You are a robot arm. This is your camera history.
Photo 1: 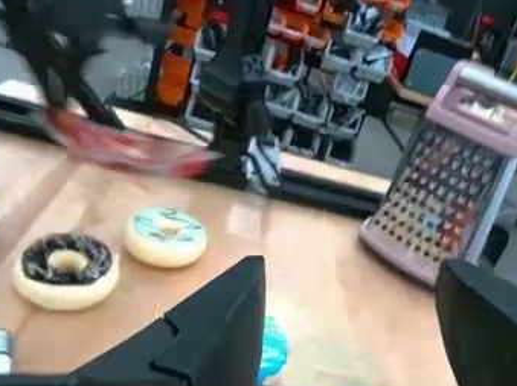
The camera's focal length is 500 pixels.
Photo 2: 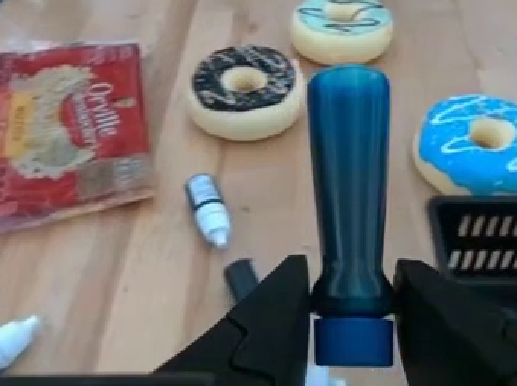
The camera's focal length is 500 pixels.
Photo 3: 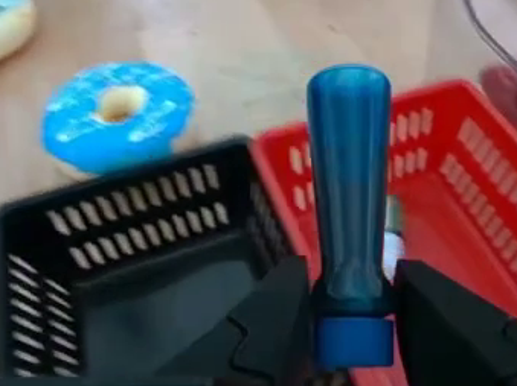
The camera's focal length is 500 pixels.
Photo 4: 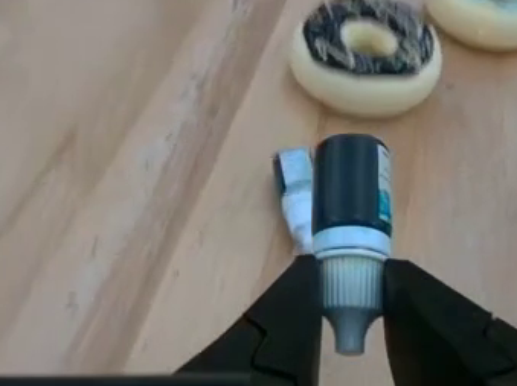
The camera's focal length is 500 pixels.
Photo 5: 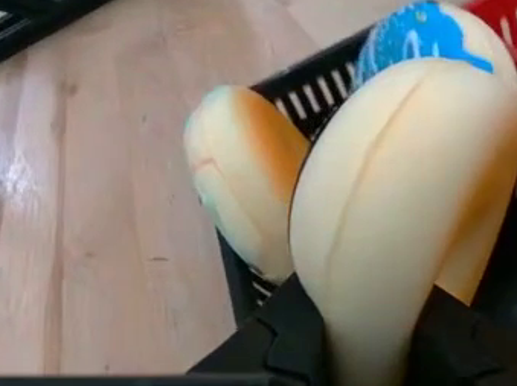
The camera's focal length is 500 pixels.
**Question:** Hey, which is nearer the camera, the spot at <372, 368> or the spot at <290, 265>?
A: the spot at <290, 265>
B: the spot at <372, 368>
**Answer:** B

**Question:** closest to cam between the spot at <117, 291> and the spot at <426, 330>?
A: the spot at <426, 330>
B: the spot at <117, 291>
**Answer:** A

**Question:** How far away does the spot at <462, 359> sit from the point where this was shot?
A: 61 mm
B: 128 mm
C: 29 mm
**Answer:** A

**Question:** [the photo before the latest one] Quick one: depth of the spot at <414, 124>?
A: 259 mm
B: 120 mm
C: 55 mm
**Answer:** A

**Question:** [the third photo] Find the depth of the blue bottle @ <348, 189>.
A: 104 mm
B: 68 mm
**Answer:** A

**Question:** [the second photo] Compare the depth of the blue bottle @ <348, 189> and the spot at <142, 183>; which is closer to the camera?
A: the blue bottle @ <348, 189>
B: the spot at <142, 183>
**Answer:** A

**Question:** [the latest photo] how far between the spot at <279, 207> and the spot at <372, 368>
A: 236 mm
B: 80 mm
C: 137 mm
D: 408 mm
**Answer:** B

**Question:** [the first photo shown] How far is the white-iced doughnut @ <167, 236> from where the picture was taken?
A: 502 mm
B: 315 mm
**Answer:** A

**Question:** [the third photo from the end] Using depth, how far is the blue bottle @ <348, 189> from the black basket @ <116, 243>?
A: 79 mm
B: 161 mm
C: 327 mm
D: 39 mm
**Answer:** B

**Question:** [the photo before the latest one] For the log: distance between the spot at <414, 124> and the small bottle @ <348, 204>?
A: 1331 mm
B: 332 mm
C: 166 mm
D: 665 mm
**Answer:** C

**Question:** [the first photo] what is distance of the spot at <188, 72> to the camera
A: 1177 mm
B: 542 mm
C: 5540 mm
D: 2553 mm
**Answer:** D

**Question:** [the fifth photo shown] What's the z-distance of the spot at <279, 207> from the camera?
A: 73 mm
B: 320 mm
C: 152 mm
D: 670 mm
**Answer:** C

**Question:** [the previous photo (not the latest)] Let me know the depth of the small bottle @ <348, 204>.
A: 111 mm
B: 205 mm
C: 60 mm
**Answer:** A

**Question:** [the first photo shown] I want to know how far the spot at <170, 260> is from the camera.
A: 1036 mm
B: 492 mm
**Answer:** B

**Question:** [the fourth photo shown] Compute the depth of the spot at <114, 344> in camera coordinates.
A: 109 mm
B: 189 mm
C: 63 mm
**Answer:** B

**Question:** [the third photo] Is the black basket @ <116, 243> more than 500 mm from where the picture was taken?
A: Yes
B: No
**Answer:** B

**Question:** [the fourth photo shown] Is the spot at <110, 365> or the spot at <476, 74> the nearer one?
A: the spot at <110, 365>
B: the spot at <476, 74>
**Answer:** A

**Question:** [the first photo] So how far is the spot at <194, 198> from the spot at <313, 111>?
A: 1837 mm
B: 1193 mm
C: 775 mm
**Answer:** A

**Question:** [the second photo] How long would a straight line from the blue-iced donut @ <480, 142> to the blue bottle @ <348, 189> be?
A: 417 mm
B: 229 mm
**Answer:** B

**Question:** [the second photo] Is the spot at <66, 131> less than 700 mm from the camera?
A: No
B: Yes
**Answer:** B

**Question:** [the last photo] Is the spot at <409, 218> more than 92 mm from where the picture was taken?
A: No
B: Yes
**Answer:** A

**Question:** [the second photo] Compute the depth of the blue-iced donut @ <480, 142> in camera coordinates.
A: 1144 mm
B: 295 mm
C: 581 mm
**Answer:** B

